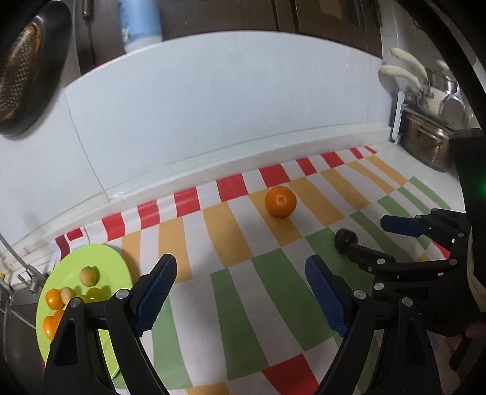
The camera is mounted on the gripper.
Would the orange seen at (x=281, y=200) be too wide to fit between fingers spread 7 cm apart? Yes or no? No
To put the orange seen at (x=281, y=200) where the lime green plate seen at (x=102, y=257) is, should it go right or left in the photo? left
